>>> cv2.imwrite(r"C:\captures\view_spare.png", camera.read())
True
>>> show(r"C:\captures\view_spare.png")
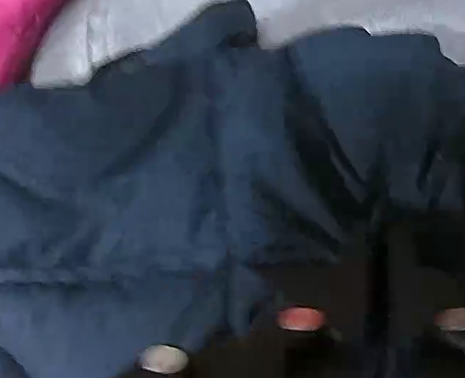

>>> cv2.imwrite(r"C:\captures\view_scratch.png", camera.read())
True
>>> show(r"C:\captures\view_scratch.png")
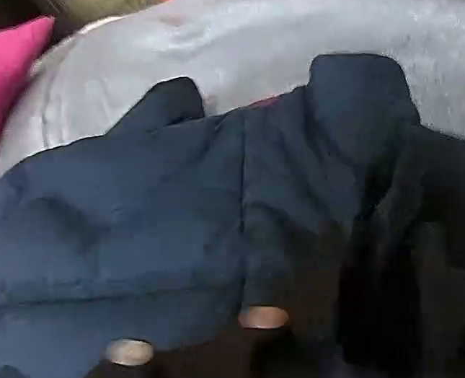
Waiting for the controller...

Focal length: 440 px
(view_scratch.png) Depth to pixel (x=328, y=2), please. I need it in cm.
32.0
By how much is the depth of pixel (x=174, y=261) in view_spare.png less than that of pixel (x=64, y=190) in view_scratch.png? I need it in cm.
3.8
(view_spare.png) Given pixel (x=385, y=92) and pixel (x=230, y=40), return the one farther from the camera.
pixel (x=230, y=40)
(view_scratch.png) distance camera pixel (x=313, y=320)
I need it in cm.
8.5
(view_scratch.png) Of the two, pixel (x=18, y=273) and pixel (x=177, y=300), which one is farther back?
pixel (x=18, y=273)
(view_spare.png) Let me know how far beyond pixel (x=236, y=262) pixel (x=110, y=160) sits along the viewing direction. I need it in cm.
3.3
